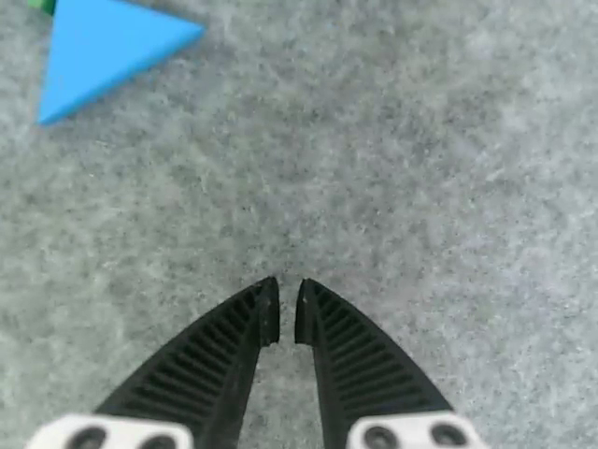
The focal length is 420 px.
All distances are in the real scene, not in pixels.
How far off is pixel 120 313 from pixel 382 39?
10.7 cm

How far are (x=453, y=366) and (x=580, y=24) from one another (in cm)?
10.9

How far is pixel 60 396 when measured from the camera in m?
0.12

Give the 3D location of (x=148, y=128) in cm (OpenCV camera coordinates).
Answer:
(-4.4, -2.6, 11.6)

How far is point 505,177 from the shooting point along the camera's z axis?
0.13 meters

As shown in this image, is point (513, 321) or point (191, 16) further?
point (513, 321)

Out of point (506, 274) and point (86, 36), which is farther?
point (506, 274)

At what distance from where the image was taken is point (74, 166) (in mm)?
115

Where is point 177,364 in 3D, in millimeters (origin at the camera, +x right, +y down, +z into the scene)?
(-28, 30, 90)

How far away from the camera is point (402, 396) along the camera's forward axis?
8.4 centimetres

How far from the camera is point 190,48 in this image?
0.373ft

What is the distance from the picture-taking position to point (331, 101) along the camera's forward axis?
119 mm

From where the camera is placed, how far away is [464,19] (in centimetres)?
11.9

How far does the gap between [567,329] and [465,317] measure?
0.113ft

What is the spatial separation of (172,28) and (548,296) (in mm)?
133

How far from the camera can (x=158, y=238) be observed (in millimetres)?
119

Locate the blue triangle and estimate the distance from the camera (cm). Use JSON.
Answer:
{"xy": [103, 51], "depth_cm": 10.4}
